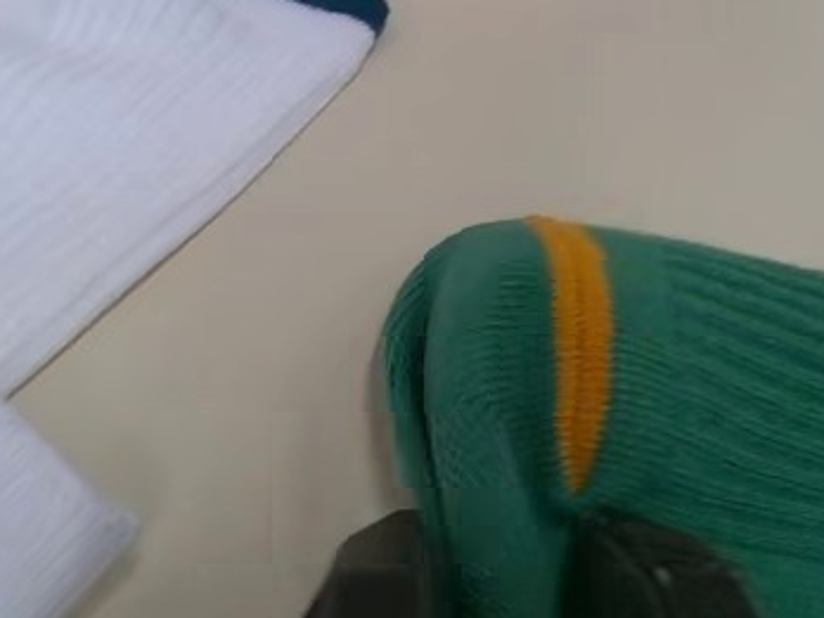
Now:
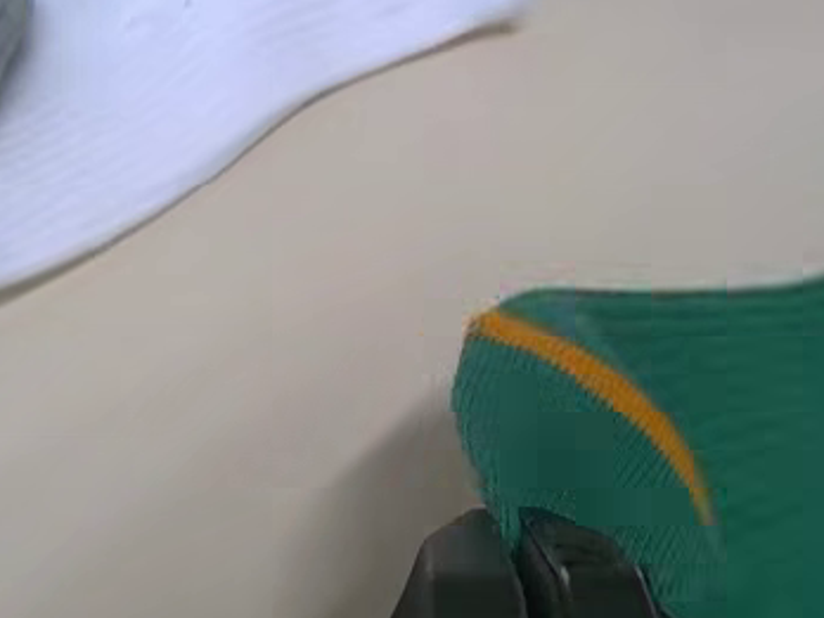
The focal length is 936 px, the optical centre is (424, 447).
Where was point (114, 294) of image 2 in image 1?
out of view
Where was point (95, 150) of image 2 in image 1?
out of view
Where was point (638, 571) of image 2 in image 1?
on the gripper
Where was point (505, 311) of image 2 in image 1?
moved
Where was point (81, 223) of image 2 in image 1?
out of view
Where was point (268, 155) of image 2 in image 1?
out of view
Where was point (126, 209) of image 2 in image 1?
out of view
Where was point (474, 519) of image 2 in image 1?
on the gripper
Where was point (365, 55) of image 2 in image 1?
out of view
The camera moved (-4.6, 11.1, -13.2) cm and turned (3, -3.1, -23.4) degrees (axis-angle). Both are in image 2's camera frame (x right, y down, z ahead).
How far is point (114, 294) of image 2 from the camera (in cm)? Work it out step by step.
Same point in image 1: out of view, so can't triangulate
Depth ≈ 16.9 cm
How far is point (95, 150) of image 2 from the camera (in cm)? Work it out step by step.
Same point in image 1: out of view, so can't triangulate
Depth ≈ 18.3 cm
